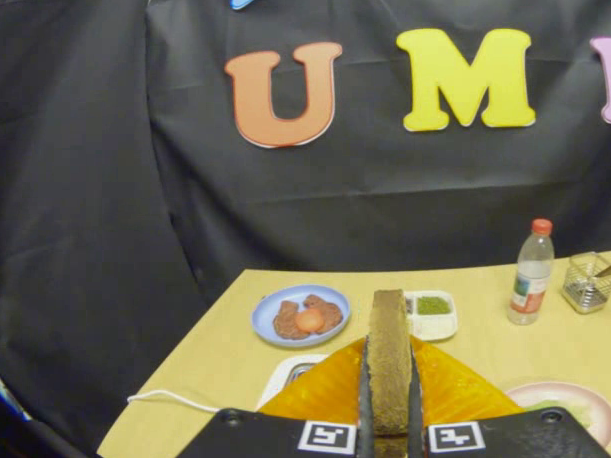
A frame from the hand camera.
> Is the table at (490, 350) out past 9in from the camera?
yep
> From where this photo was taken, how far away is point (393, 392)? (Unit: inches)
Estimated at 3.6in.
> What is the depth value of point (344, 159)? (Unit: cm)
I'd say 80.4cm.
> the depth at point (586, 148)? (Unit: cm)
Close to 60.0cm.
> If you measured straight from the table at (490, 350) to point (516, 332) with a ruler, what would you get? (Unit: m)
Estimated: 0.075m.
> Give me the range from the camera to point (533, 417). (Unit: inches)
Maybe 2.1in.
